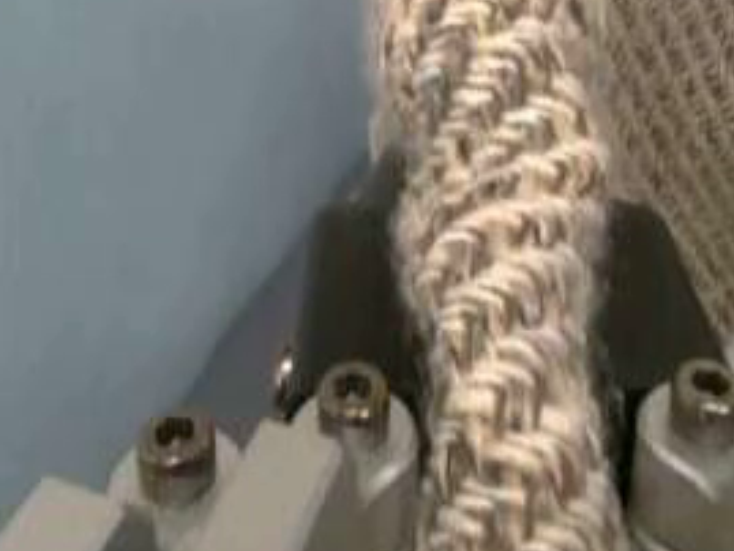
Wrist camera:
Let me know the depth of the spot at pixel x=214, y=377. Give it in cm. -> 79.9 cm
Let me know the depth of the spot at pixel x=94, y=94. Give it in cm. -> 66.8 cm
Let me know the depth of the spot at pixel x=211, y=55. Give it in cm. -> 74.9 cm
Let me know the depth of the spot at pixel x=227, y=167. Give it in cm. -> 80.3 cm
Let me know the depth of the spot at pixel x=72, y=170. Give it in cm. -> 67.2 cm
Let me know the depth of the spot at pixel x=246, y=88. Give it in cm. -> 79.4 cm
